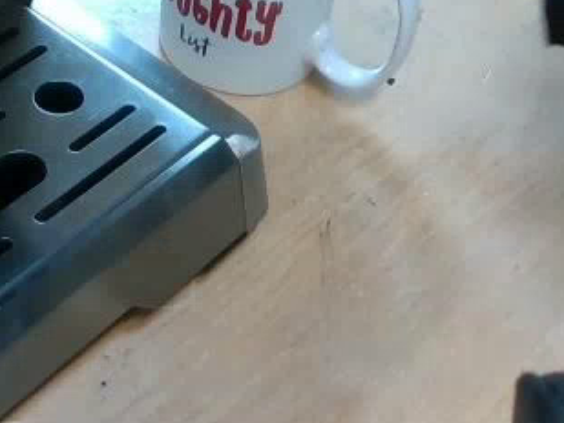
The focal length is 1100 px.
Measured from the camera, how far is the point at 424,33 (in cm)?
57.5

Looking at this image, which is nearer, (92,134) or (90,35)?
(92,134)

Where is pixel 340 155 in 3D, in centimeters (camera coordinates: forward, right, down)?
(50.4, 2.6, -2.5)

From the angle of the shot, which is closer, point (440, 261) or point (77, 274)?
point (77, 274)

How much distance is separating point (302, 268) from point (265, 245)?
19 millimetres

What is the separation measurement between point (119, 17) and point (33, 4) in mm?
92

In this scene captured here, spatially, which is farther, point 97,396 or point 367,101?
point 367,101

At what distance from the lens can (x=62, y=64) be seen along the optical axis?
16.91 inches

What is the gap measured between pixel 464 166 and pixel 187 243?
161mm

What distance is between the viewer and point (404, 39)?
1.600 feet

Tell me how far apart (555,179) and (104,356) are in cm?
23.0

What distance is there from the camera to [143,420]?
39.4 centimetres

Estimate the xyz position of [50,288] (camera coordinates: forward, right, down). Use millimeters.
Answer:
(361, -76, 26)

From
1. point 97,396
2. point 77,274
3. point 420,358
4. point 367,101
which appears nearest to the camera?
point 77,274

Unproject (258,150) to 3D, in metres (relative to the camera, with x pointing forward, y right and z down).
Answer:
(0.427, -0.009, -0.024)

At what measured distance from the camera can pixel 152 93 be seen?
0.427 meters

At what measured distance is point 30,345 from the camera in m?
0.358

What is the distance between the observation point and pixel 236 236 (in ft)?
1.433

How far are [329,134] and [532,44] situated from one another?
137 mm

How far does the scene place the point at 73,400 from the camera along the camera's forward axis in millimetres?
395

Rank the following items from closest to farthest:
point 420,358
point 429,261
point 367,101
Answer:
point 420,358
point 429,261
point 367,101

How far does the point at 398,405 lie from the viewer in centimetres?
41.8

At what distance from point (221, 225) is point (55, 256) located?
0.079m
